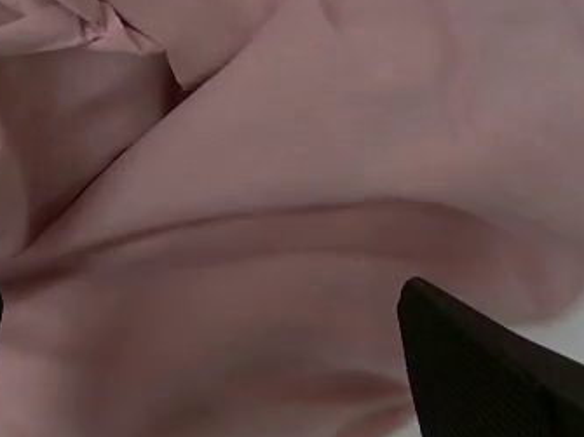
<question>Who's closer to the camera, the spot at (522, 342) or the spot at (204, 180)?</question>
<answer>the spot at (522, 342)</answer>
<question>what depth is the spot at (309, 420) at
Roughly is fine.</question>
<answer>about 0.20 m</answer>
<question>Along the viewing direction, how far away is the spot at (58, 336)? Roughly is fine.</question>
<answer>about 0.18 m</answer>
<question>Need depth of the spot at (462, 93) from the camera. Roughly is fine.</question>
<answer>about 0.18 m</answer>
